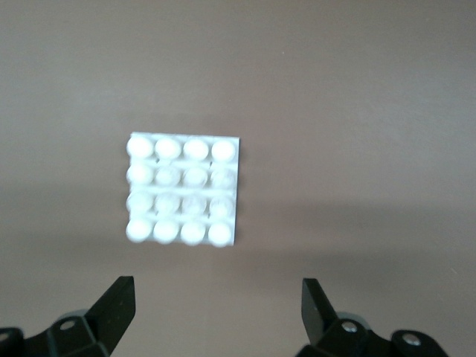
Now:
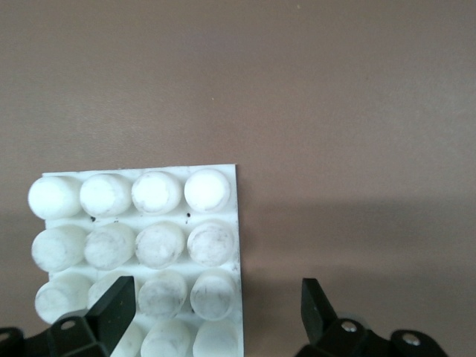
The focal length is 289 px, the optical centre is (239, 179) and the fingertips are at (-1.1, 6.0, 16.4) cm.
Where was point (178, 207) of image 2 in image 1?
[206, 158]
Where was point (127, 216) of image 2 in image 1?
[179, 160]
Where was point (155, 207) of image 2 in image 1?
[194, 158]
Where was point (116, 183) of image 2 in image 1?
[175, 143]
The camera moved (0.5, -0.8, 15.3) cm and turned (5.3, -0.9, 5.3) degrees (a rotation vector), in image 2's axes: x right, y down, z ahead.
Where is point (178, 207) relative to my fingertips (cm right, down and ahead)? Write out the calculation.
Match in image 1: (206, 158)
Lens distortion: small
Without the rotation = (206, 158) rotated by (-5.3, 0.9, -5.3) degrees = (210, 188)
Parallax in x = 210 - 178 = 32 px
Pixels from centre = 210 - 239 = -29 px
Depth = (focal length * move right - pixels from centre * move ahead) / parallax = (289 * 0.5 - (-29) * 15.3) / 32 = (144.5 - (-443.7)) / 32 = 588.2 / 32 = 18.4 cm
Right of the camera = (x - centre x) * depth / focal length = (178 - 239) * 18.4 / 289 = -3.9 cm
Down from the camera = (y - centre y) * depth / focal length = (207 - 179) * 18.4 / 289 = 1.8 cm
From the fingertips = (right, down, depth) - fingertips = (-3.9, 1.8, 18.4) - (-1.1, 6.0, 16.4) = (-2.8, -4.2, 2.0) cm
Between the fingers? no
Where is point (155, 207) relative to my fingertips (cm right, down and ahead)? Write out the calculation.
Match in image 1: (194, 158)
Lens distortion: small
Without the rotation = (194, 158) rotated by (-5.3, 0.9, -5.3) degrees = (198, 189)
Parallax in x = 198 - 155 = 43 px
Pixels from centre = 198 - 239 = -41 px
Depth = (focal length * move right - pixels from centre * move ahead) / parallax = (289 * 0.5 - (-41) * 15.3) / 43 = (144.5 - (-627.3)) / 43 = 771.8 / 43 = 17.9 cm
Right of the camera = (x - centre x) * depth / focal length = (155 - 239) * 17.9 / 289 = -5.2 cm
Down from the camera = (y - centre y) * depth / focal length = (207 - 179) * 17.9 / 289 = 1.7 cm
From the fingertips = (right, down, depth) - fingertips = (-5.2, 1.7, 17.9) - (-1.1, 6.0, 16.4) = (-4.1, -4.3, 1.5) cm
Between the fingers? no
